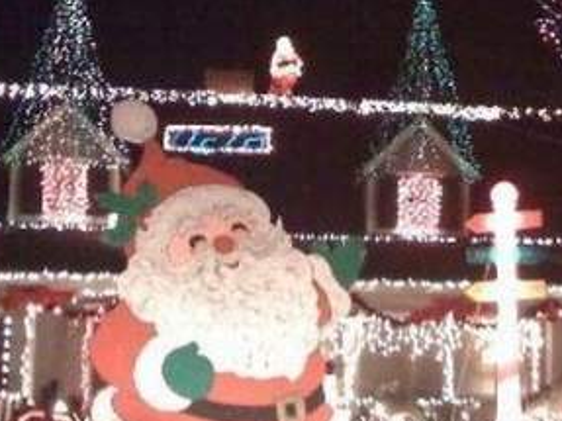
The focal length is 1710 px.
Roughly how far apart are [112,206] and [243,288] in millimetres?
1193

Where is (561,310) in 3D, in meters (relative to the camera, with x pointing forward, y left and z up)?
(24.34, -4.01, -1.43)

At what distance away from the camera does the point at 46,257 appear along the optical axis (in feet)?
81.2

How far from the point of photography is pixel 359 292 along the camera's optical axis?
25211mm

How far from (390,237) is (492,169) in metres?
2.22

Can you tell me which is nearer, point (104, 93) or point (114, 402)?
point (114, 402)

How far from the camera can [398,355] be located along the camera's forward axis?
89.7 ft

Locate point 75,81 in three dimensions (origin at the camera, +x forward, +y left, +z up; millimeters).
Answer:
(26797, 3194, 2010)

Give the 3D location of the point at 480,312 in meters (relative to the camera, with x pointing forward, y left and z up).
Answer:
(23.13, -2.71, -1.38)

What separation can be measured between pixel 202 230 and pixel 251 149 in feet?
49.3

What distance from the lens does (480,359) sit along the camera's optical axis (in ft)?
89.5

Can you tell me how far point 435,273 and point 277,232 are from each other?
1333 centimetres

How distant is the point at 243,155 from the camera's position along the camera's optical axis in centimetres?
2704

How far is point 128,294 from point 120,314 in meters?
0.26

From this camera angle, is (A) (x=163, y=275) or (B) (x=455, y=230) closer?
(A) (x=163, y=275)

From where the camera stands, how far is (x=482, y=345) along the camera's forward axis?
26.5 m

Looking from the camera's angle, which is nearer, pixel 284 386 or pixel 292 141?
pixel 284 386

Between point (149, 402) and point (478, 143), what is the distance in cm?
1666

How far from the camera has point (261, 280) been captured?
1201 centimetres

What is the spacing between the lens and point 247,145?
2704 cm

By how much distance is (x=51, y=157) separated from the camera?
25886 millimetres
